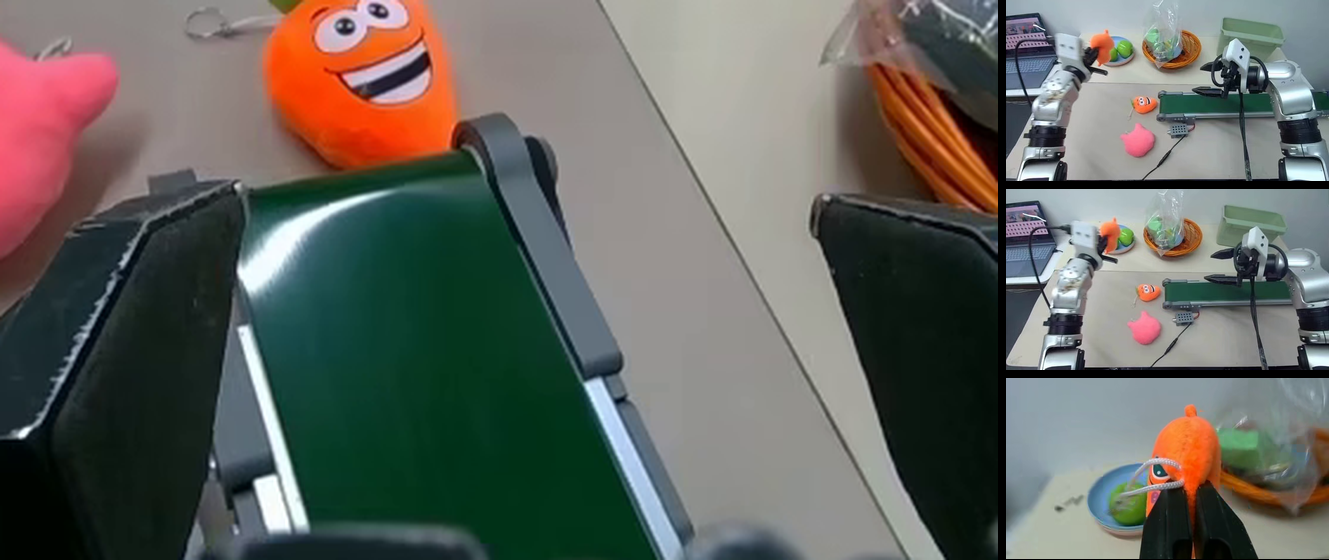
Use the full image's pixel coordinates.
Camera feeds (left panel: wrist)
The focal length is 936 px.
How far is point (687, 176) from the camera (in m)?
0.389
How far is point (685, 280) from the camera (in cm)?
35.8
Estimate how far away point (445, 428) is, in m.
0.247
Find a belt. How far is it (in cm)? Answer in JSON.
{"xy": [412, 355], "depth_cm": 25.7}
